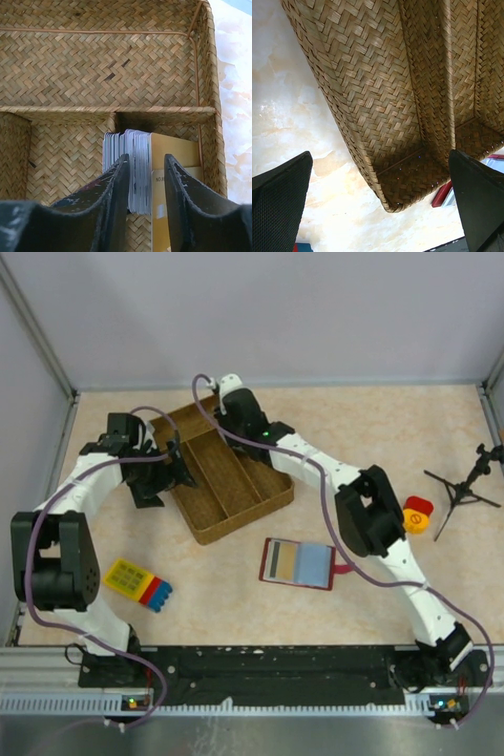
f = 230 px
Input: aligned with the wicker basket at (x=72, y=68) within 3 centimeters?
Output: No.
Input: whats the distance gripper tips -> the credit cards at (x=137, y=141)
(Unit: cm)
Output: 1.5 centimeters.
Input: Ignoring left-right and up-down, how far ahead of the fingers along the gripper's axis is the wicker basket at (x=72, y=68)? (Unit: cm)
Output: 11.6 centimeters.
